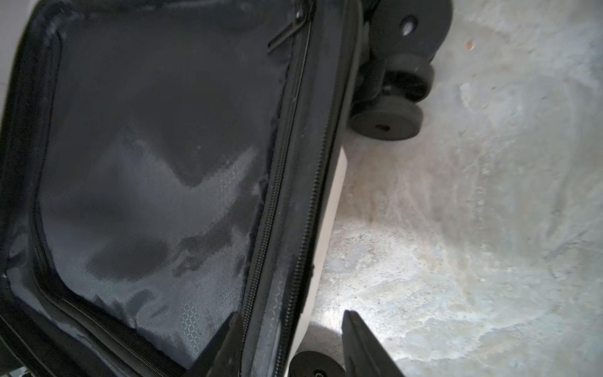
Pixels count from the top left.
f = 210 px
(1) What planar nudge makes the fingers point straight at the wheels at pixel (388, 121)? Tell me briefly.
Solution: 8 cm to the right and 6 cm up, roughly.
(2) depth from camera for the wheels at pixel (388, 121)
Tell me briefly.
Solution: 17 cm, roughly.
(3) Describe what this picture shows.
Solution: A black zippered case with a glossy panel lies beside dark wheels on a mottled pale grey surface, with the dark tips of a gripper at the bottom edge.
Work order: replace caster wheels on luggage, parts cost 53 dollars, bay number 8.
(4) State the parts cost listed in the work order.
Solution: The parts cost is 53 dollars.
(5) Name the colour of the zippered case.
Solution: Black
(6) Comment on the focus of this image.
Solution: The image looks somewhat soft, without crisp fine detail.
